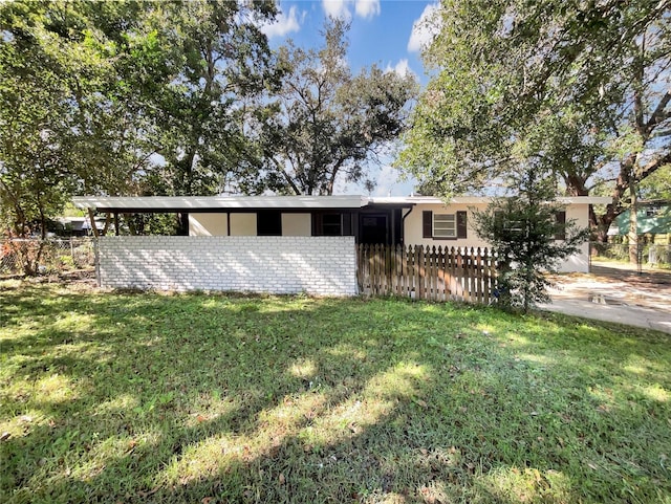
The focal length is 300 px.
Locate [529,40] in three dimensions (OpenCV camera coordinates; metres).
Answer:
(2.70, -2.94, 4.13)

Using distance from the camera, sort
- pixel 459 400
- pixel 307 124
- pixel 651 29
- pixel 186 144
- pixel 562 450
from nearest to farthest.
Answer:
pixel 562 450 → pixel 459 400 → pixel 651 29 → pixel 186 144 → pixel 307 124

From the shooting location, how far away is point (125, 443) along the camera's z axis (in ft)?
6.91

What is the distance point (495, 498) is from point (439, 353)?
6.30 ft

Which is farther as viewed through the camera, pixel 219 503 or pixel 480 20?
pixel 480 20

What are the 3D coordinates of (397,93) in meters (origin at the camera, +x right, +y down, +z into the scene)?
(2.79, -7.09, 13.32)

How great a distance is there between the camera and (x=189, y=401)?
2.59 metres

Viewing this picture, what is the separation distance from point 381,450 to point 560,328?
157 inches

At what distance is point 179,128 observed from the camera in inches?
375

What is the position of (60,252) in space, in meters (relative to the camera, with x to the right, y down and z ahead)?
(-8.81, 0.00, 9.52)

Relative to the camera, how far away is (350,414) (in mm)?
2416

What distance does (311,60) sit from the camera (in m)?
13.7

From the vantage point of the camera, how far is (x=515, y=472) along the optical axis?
1.86m

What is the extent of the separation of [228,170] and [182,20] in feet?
17.5

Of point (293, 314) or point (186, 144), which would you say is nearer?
point (293, 314)

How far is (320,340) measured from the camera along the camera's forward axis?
4023mm

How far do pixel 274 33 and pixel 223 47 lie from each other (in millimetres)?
2305

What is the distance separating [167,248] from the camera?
7594 millimetres

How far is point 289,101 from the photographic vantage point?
569 inches

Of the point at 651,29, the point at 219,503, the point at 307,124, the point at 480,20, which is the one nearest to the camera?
the point at 219,503

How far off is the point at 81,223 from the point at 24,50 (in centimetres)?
2775

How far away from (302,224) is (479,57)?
7.13 m

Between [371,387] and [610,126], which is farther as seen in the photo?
[610,126]
